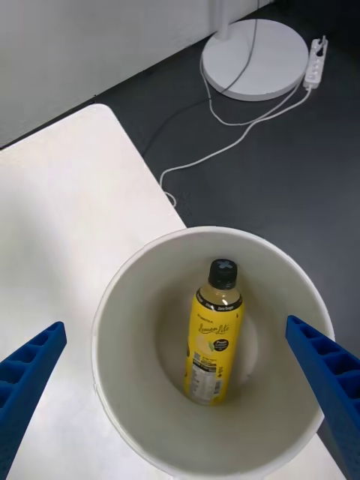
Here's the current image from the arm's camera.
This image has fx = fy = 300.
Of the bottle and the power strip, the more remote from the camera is the power strip.
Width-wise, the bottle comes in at 6 cm.
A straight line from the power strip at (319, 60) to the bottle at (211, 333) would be 178 cm long.
